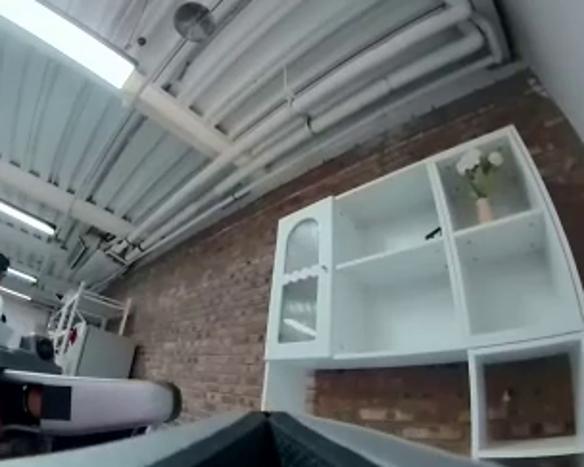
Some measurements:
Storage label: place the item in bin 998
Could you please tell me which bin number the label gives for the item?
Bin 998.

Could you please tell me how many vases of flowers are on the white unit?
One.

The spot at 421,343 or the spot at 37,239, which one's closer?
the spot at 421,343

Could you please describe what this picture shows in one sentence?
A tilted view of an indoor space with a white cabinet with open shelves against a brick wall, beneath a corrugated ceiling with pipes and bright lights.

